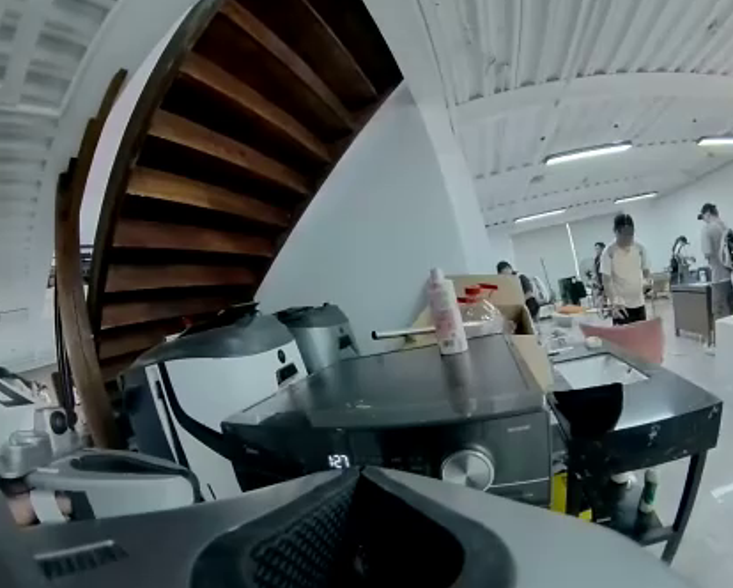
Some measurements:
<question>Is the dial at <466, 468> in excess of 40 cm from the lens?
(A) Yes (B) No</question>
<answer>B</answer>
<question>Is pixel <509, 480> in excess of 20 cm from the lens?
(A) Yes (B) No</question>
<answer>A</answer>
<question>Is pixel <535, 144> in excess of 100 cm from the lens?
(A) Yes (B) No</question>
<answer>A</answer>
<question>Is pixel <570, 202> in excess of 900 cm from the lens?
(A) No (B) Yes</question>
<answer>A</answer>
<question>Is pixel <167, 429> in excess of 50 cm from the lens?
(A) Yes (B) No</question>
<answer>A</answer>
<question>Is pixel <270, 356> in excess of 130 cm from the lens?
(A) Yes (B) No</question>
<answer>B</answer>
